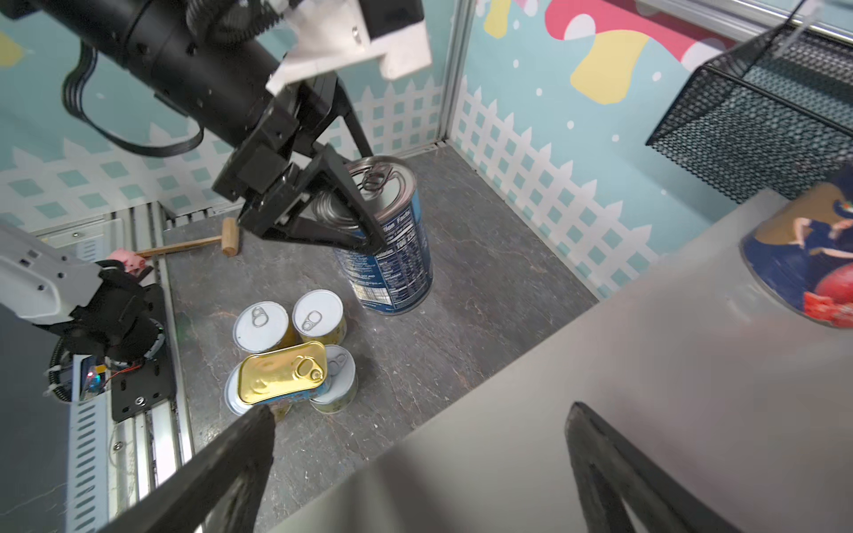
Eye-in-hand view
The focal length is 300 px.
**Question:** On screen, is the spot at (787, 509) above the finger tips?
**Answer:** No.

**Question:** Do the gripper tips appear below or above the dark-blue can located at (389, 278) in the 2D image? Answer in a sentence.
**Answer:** The gripper tips appear below the dark-blue can located at (389, 278) in the 2D image.

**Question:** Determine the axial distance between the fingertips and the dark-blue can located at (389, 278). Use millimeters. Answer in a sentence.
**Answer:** Along the gripper's pointing direction, the dark-blue can located at (389, 278) lies ahead of the fingertips by 151 mm.

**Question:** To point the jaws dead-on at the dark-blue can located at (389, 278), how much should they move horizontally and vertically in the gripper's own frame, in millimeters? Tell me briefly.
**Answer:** Move 22 mm to the left and 40 mm down.

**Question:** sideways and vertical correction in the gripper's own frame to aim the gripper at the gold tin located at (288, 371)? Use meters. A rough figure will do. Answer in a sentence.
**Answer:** It's 0.16 m to the left and 0.19 m down in the gripper's frame.

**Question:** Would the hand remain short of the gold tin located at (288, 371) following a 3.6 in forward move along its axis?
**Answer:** Yes

